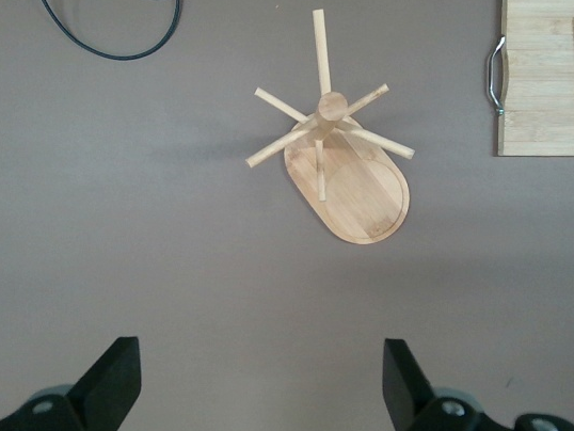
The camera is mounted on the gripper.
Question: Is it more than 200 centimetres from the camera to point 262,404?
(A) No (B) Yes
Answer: (A)

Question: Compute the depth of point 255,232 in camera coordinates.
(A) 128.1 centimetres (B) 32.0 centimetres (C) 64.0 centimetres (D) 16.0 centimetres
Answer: (C)

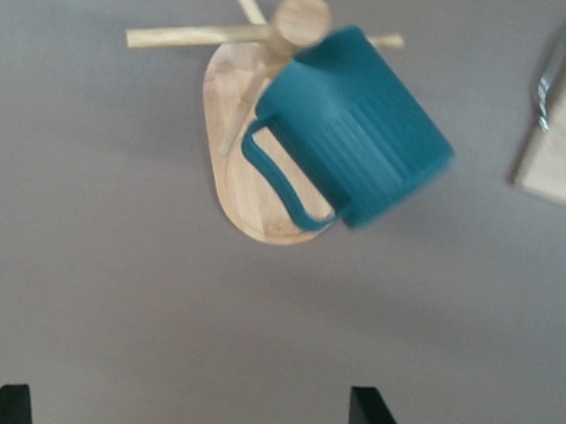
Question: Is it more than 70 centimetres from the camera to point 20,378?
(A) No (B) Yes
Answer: (A)

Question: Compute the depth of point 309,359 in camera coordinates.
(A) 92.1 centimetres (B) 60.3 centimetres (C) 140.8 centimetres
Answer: (B)

